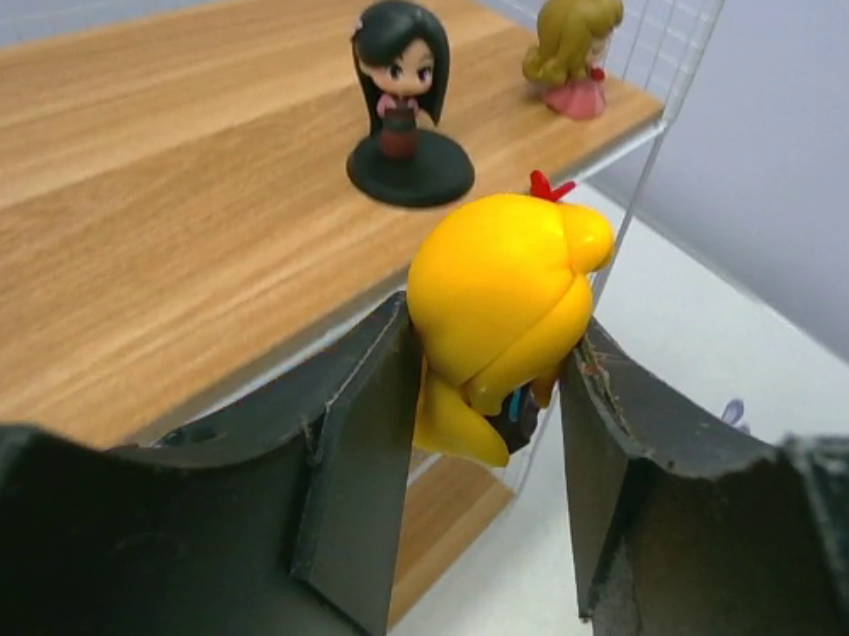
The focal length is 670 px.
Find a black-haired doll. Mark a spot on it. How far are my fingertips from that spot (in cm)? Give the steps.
Where the fingertips would meet: pixel (489, 314), depth ≈ 14.9 cm
Black-haired doll: pixel (404, 165), depth ≈ 24.4 cm
Ahead = object depth - fingertip depth = 24.4 - 14.9 = 9.5 cm
Right of the fingertips ≈ -3.4 cm
Down from the fingertips ≈ -4.3 cm
Total distance = √(ahead² + right² + down²) = √(9.5² + (-3.4)² + (-4.3)²) = 11.0 cm
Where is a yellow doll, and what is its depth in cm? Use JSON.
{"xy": [499, 288], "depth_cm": 11.8}
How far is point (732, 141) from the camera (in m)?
0.844
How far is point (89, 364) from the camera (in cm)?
16.8
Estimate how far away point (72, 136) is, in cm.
23.0
